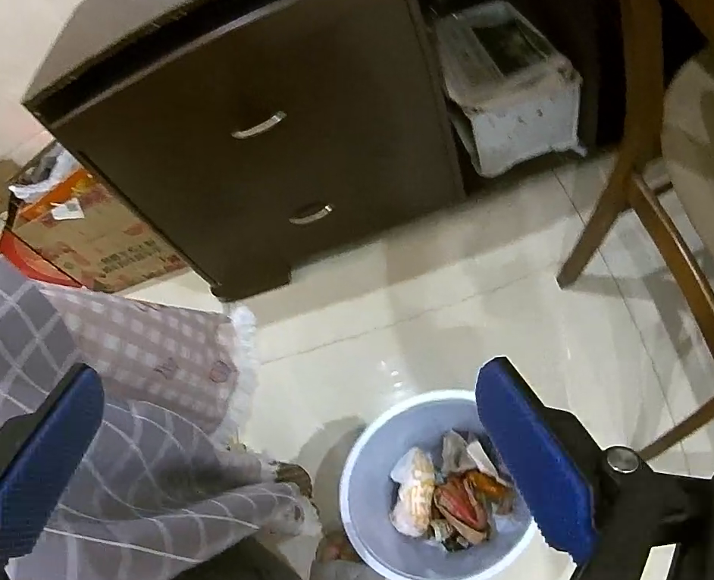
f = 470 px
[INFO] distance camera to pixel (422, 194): 34 in
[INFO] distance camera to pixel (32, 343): 10 in
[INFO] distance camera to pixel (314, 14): 20 in
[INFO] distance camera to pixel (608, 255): 32 in
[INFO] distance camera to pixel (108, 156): 25 in
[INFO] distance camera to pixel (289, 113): 25 in
